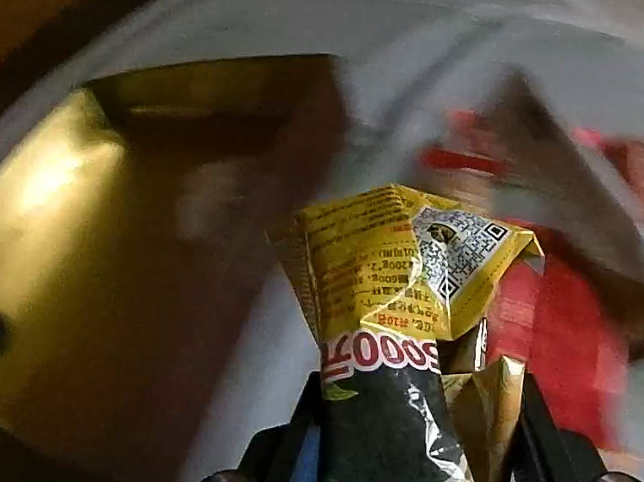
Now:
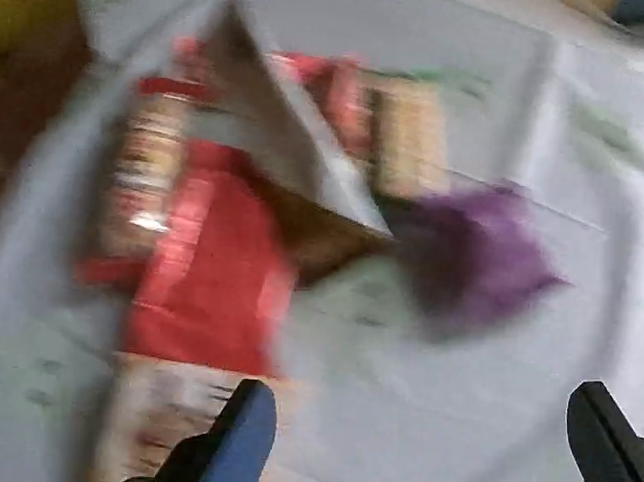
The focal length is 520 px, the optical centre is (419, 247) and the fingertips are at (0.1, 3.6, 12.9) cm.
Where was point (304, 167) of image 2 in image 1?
[627, 249]
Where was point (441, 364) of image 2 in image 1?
out of view
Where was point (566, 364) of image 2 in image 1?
out of view
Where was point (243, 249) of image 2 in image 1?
[575, 328]
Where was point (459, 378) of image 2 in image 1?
out of view
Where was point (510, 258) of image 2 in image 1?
out of view
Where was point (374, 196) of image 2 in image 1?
out of view
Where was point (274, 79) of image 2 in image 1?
[583, 160]
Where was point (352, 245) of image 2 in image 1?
out of view
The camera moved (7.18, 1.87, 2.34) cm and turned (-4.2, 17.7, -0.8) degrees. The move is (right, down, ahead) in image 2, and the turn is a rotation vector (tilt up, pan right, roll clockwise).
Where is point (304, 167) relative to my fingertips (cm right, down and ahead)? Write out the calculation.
Same point in image 1: (627, 249)
Lens distortion: too large to triangulate
Estimated depth ≈ 21.7 cm
Right of the camera = (x - centre x) · depth / focal length = (304 - 419) · 21.7 / 520 = -4.8 cm
Down from the camera = (y - centre y) · depth / focal length = (167 - 247) · 21.7 / 520 = -3.3 cm
Offset = (right, down, depth) - fingertips = (-4.8, -3.3, 21.7) - (0.1, 3.6, 12.9) = (-4.9, -6.9, 8.8) cm
Would closing now pinch that exact spot? no
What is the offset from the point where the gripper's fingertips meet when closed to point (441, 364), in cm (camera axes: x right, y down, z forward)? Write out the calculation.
Same point in image 1: out of view, so can't triangulate
Estimated depth ≈ 21.0 cm
Right of the camera = (x - centre x) · depth / focal length = (441 - 419) · 21.0 / 520 = 0.9 cm
Down from the camera = (y - centre y) · depth / focal length = (364 - 247) · 21.0 / 520 = 4.7 cm
Offset = (right, down, depth) - fingertips = (0.9, 4.7, 21.0) - (0.1, 3.6, 12.9) = (0.8, 1.1, 8.1) cm
Would closing now pinch that exact spot? no
